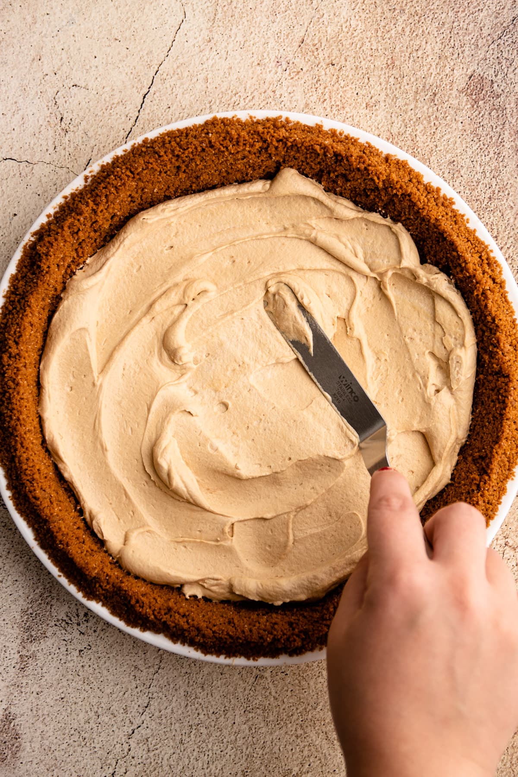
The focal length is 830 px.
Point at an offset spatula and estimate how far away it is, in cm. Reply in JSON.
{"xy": [332, 377], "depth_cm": 38.2}
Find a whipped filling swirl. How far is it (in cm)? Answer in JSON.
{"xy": [239, 393], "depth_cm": 38.4}
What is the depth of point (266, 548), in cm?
38.7
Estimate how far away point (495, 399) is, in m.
0.380
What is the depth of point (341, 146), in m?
0.376
